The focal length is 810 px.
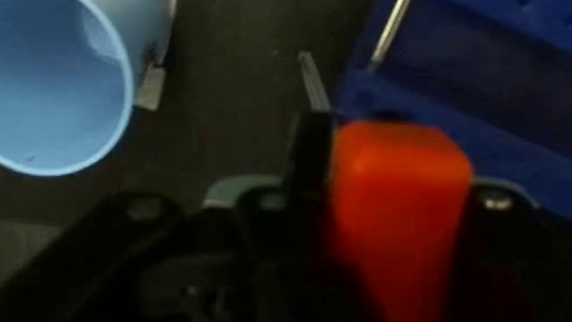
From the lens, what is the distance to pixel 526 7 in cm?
40.7

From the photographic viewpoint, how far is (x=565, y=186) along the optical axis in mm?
405

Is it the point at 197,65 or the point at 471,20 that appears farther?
the point at 197,65

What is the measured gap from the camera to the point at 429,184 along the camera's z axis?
0.121m

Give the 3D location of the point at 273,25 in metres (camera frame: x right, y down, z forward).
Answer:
(-0.008, -0.080, 0.477)

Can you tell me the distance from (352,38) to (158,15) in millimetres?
113

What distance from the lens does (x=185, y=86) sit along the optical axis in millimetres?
498

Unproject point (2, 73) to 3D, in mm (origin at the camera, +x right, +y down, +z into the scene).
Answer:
(-142, -44, 395)

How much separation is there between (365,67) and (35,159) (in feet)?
0.596

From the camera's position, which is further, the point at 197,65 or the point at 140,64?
the point at 197,65

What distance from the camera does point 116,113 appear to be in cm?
41.5

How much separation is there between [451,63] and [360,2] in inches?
2.41

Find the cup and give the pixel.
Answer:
(146, 15)

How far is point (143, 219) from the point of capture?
4.59 inches

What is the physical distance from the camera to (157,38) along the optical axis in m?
0.436

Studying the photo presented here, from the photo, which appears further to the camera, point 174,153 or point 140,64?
point 174,153

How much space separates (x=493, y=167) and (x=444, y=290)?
289 millimetres

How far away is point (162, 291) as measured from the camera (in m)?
0.115
